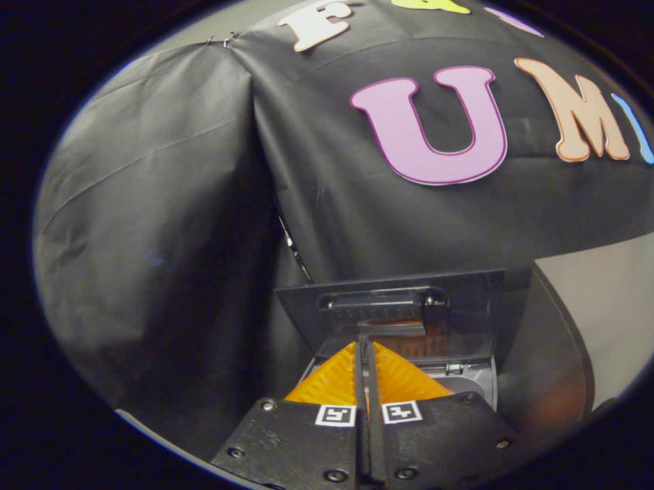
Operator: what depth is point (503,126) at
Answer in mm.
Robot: Point (503,126) has a depth from the camera of 272 mm.
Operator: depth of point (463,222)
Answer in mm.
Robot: The scene depth at point (463,222) is 419 mm.
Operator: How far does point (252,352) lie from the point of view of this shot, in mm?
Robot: Looking through the camera, point (252,352) is about 446 mm away.
